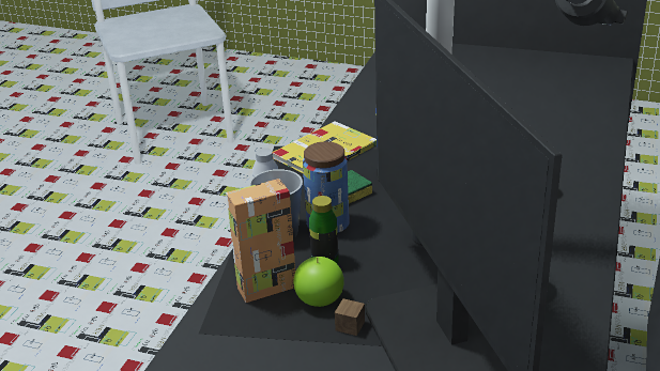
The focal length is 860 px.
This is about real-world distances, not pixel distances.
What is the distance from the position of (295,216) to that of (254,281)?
6.80 inches

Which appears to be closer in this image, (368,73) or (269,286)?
(269,286)

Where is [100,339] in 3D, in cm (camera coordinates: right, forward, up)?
(-66.5, 249.6, -44.5)

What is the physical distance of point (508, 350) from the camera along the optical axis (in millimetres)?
1006

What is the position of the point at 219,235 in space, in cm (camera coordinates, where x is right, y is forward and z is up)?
(-37.3, 291.9, -17.0)

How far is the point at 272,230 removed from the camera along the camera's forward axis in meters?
1.299

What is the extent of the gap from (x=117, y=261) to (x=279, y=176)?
58.33 inches

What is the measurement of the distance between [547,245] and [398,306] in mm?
474

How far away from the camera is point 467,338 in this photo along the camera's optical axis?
1.242m

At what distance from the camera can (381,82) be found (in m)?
1.287

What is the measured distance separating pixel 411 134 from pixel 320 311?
31.8 centimetres

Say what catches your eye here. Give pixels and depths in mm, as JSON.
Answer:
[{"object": "box", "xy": [262, 238], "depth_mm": 1299}, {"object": "jar", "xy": [326, 179], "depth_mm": 1426}, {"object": "block", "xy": [350, 317], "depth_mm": 1257}, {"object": "bottle", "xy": [323, 229], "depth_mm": 1371}]

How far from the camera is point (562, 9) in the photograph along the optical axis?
1.236m

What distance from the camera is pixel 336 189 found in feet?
4.730

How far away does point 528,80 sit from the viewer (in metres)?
1.990

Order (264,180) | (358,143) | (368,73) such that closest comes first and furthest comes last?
(264,180) → (358,143) → (368,73)

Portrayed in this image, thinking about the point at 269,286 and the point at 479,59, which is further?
the point at 479,59

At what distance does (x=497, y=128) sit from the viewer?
919 mm
